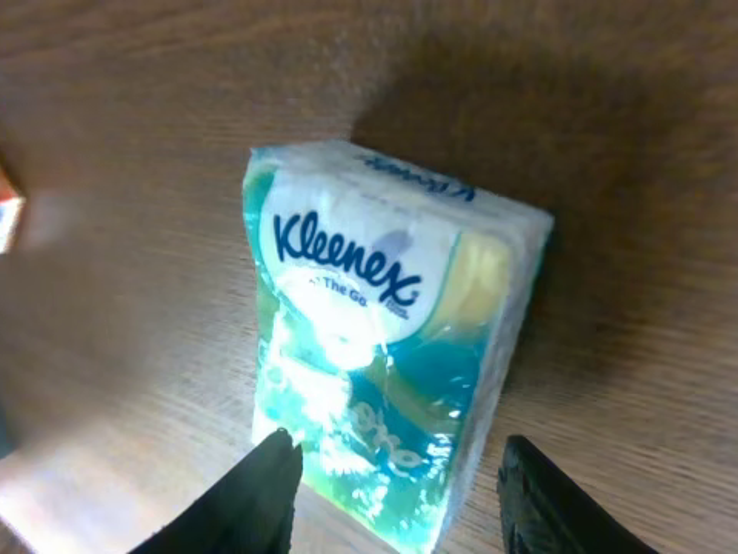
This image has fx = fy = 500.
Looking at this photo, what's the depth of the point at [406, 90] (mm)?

96 millimetres

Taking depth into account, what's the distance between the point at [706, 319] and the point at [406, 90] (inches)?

2.6 inches

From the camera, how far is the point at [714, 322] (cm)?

7.8 centimetres

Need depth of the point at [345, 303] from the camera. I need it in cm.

8.6 centimetres

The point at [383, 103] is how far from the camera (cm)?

10.1 centimetres

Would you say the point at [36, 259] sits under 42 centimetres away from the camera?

yes

